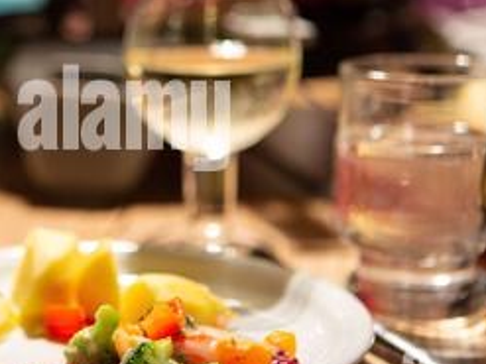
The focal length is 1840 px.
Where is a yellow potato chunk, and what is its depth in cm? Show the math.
Location: (168, 292)
Edge pixels: (122, 294), (229, 309)
Span in pixels = √((229 - 122)² + (309 - 294)²) = 108 px
Real span ≈ 4.7 cm
Depth = focal length × real span / span in pixels = 1840 × 4.7 / 108 = 80.1 cm
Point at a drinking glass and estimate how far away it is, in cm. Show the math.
Location: (420, 183)
Edge pixels: (414, 56), (427, 333)
Span in pixels = √((427 - 414)² + (333 - 56)²) = 277 px
Real span ≈ 13.4 cm
Depth = focal length × real span / span in pixels = 1840 × 13.4 / 277 = 89.0 cm
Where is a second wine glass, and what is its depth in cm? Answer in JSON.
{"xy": [213, 83], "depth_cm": 99.0}
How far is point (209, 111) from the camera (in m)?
0.99
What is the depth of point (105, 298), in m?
0.82
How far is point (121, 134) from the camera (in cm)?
114.6
